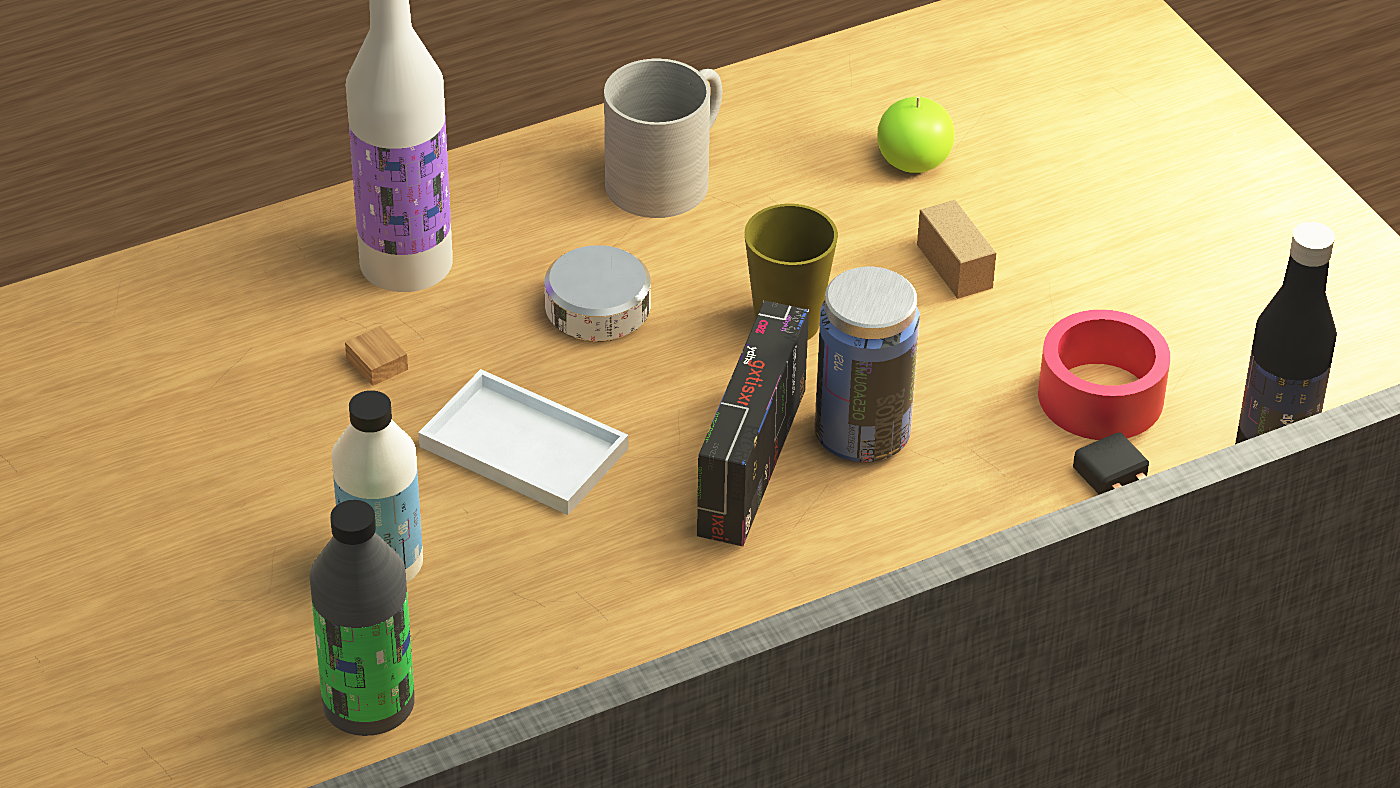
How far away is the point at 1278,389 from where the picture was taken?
2.453m

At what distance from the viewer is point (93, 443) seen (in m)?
2.543

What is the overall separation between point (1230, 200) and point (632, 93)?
510mm

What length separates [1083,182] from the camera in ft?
9.135

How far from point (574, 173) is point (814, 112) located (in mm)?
222

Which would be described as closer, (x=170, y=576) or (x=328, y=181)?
(x=170, y=576)

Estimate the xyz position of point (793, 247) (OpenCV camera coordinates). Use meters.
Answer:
(0.075, -0.117, 2.635)

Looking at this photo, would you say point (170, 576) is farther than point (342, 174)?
No

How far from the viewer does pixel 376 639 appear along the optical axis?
226.8 centimetres

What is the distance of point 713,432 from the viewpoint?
2.435 metres

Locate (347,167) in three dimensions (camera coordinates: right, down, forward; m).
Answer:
(-0.437, -0.281, 4.093)

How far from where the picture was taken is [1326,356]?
2437 millimetres

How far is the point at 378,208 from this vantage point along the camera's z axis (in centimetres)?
261.7

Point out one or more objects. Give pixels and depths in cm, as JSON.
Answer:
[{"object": "tray", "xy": [524, 441], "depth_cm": 254.6}, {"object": "bottle", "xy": [362, 626], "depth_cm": 225.5}]

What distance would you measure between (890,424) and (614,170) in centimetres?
37.3

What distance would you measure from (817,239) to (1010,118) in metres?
0.308

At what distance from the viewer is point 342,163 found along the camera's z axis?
409.8cm
